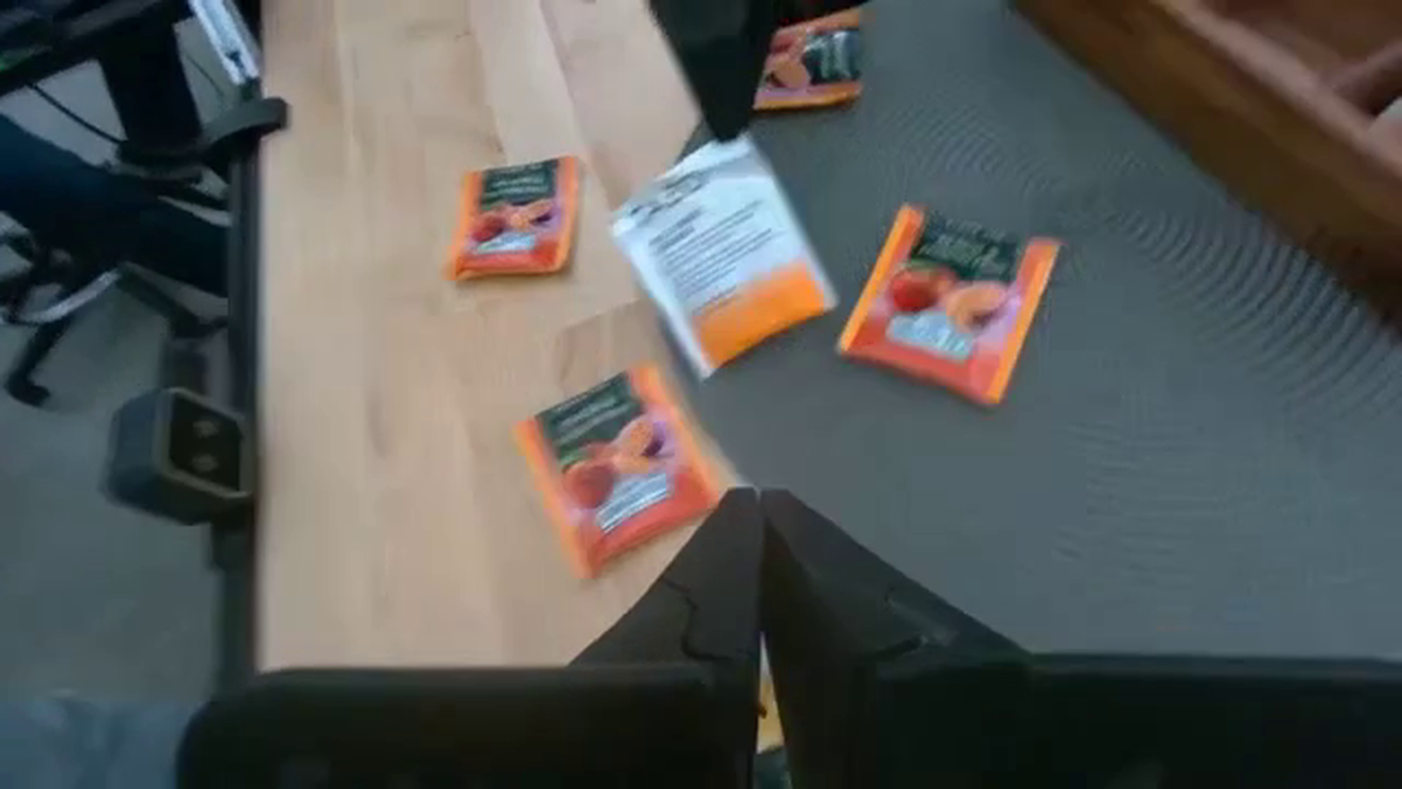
If the picture were mirrored vertically, on which side of the orange sachet at pixel (625, 478) would the orange-red sachet at pixel (956, 286) show up, left or right? right
If this image had been mistakenly mirrored left-to-right, on which side of the orange sachet at pixel (625, 478) would the orange-red sachet at pixel (956, 286) appear, right or left? left
